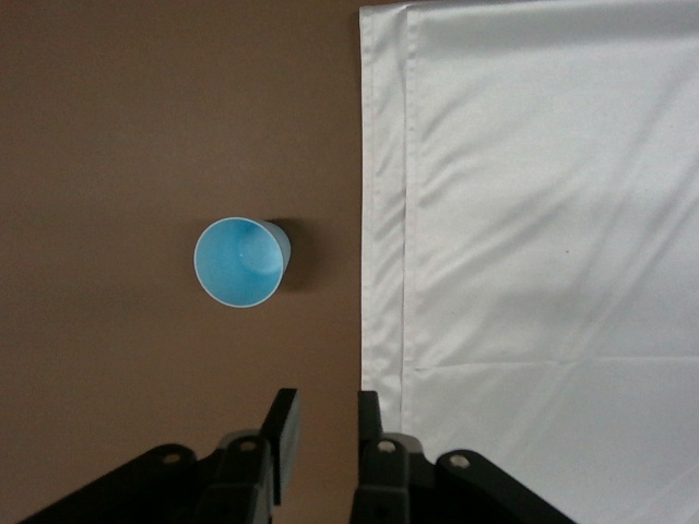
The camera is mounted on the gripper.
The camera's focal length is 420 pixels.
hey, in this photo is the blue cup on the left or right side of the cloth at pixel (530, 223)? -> left
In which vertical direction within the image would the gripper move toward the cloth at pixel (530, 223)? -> up
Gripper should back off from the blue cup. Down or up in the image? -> down
